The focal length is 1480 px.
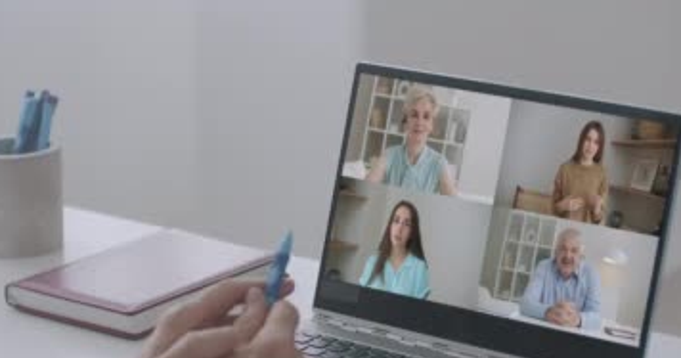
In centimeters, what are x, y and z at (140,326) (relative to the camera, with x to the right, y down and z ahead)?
(-19, 14, 144)

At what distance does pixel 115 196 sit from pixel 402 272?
6.83 feet

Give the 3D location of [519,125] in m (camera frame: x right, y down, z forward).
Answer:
(0.16, -0.05, 1.35)

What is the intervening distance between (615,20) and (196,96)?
3.28ft

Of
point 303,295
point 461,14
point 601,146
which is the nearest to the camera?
point 601,146

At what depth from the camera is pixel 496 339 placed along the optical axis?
53.7 inches

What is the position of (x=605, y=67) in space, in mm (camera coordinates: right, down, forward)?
(493, -206, 2773)

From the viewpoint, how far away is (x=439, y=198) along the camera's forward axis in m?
1.38

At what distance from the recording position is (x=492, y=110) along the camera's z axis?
4.48 feet

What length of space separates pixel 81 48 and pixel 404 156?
202cm

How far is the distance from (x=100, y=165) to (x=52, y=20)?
13.5 inches

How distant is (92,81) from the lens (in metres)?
3.33

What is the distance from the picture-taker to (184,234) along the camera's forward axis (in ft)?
5.66

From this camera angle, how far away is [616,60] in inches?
109

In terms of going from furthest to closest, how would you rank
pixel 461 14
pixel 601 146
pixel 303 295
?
pixel 461 14 → pixel 303 295 → pixel 601 146

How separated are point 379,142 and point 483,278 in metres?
0.17

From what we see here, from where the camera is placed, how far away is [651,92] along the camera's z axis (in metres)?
2.74

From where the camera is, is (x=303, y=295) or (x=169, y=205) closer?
(x=303, y=295)

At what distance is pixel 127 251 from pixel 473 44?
1401 mm

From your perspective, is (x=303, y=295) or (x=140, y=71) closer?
(x=303, y=295)

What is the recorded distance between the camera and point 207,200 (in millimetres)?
3368

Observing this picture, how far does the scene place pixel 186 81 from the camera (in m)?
3.30
